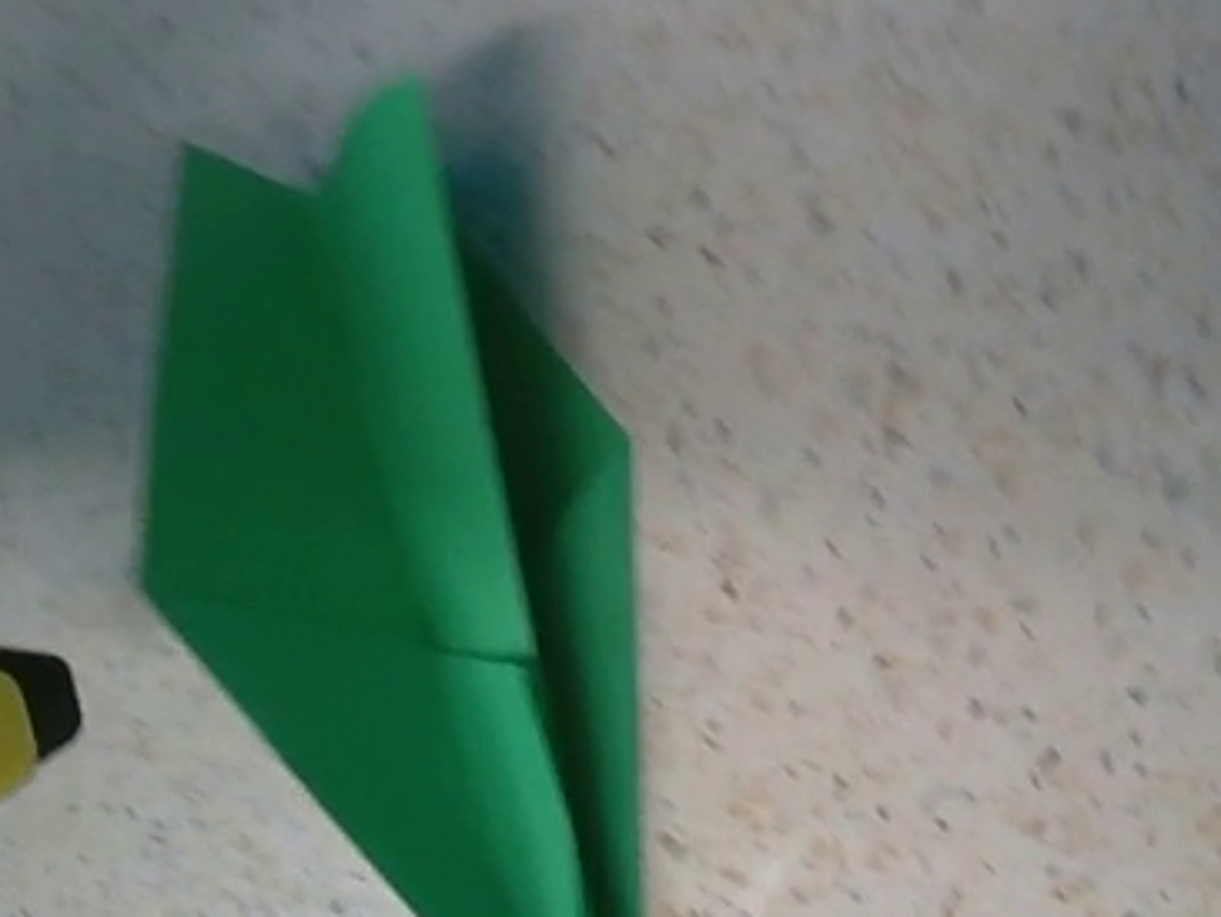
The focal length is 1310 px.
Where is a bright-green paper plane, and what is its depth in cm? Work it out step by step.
Location: (389, 490)
Endpoints: (198, 653), (632, 638)
Apparent size = √((632 - 198)² + (653 - 638)²) = 434 px
Real size ≈ 7.0 cm
Distance from the camera = focal length × real size / apparent size = 1310 × 7.0 / 434 = 21.1 cm
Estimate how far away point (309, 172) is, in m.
0.276
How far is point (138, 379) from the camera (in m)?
0.313
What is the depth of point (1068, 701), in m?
0.180
